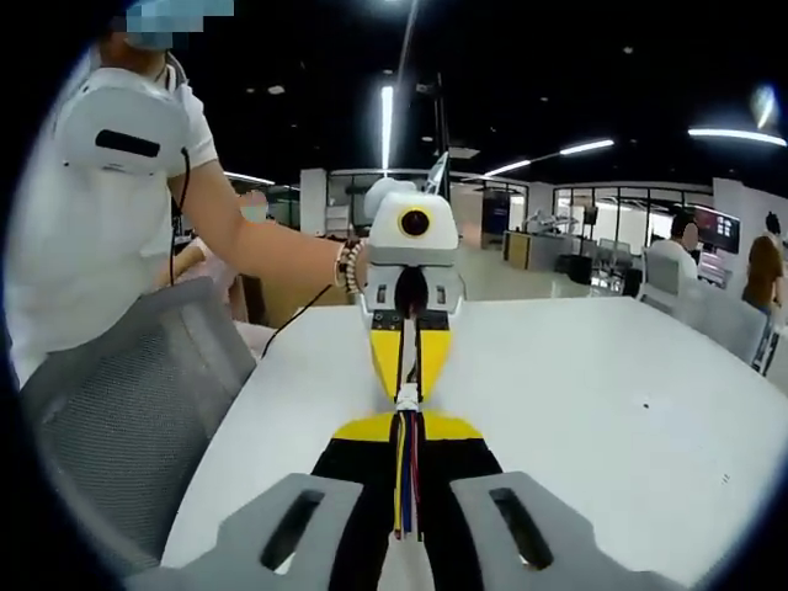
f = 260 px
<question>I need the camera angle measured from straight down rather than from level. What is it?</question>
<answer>72°</answer>
